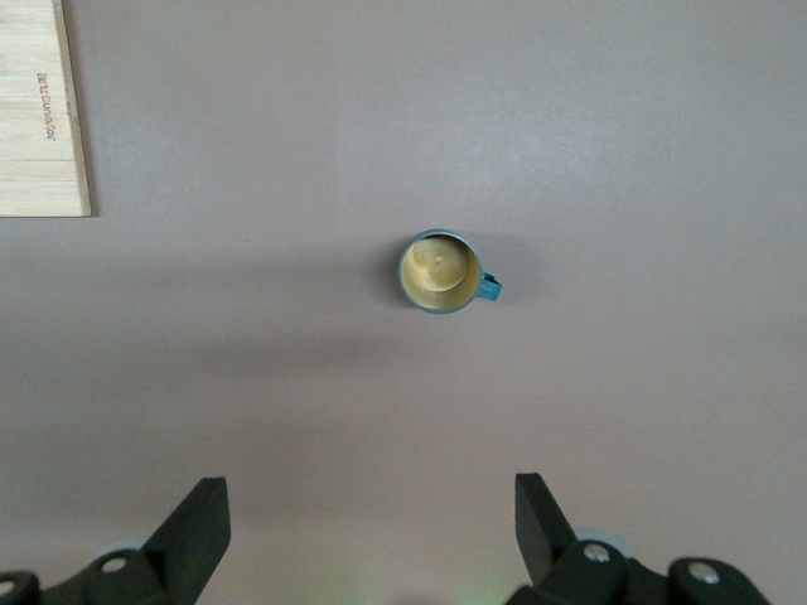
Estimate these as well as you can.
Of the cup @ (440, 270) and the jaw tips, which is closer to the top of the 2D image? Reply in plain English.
The cup @ (440, 270) is nearer the top of the 2D image than the jaw tips.

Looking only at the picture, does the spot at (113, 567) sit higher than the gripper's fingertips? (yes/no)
No.

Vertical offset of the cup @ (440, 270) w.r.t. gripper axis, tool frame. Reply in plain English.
Go 5.2 centimetres up.

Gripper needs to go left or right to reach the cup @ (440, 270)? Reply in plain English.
Right, no doubt.

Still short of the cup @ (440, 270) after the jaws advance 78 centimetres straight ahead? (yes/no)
no

